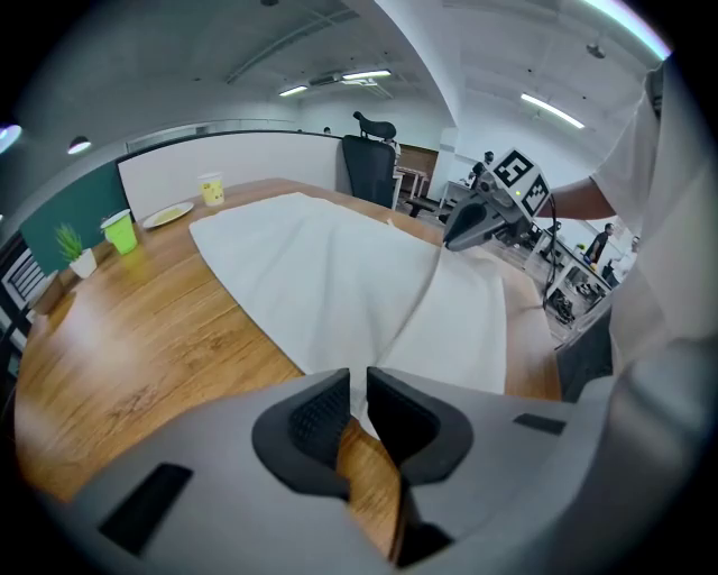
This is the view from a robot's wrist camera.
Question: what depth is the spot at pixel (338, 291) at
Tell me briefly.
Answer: The camera is 188 mm from the spot at pixel (338, 291).

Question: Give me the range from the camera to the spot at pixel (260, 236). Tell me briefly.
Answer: Around 254 mm.

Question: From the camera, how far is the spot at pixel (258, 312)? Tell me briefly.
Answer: 151 mm.

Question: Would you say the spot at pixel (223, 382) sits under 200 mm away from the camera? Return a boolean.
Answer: true

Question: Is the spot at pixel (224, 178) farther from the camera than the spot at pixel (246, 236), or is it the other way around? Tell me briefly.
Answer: The spot at pixel (224, 178) is more distant.

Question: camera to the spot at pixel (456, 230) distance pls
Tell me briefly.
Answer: Maybe 271 mm.

